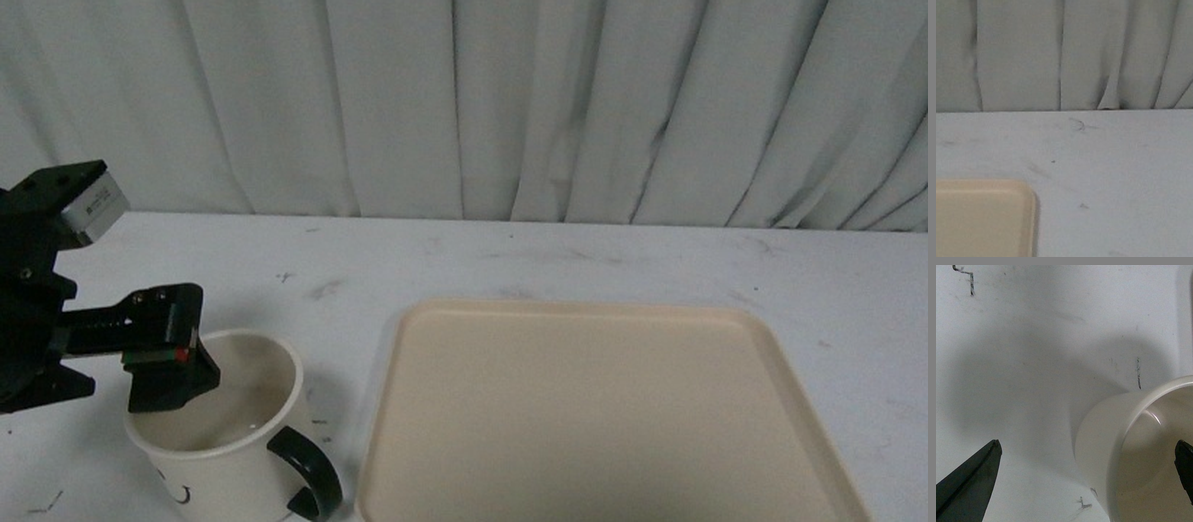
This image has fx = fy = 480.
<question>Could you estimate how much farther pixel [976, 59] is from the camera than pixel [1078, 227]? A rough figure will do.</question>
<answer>4 inches</answer>
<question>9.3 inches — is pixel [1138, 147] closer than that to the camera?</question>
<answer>no</answer>
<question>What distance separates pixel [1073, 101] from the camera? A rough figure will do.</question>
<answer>24 inches</answer>
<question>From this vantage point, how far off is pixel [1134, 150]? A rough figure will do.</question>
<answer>22 inches</answer>
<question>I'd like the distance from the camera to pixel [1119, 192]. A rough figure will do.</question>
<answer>20 inches</answer>
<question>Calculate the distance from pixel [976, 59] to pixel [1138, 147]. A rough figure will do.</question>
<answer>9 inches</answer>
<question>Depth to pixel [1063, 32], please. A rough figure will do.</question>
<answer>21 inches</answer>
